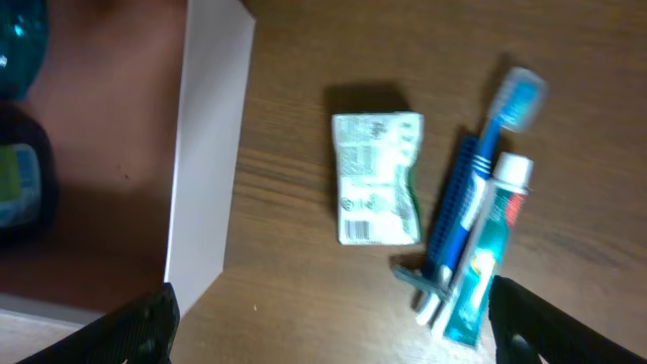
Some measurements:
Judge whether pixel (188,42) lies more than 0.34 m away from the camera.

no

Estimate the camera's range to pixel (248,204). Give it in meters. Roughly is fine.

0.25 m

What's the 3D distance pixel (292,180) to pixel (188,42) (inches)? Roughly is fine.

5 in

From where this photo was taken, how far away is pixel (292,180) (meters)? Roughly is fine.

0.25 m

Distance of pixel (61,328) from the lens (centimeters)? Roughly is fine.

17 cm

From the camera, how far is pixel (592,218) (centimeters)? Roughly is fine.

23 cm

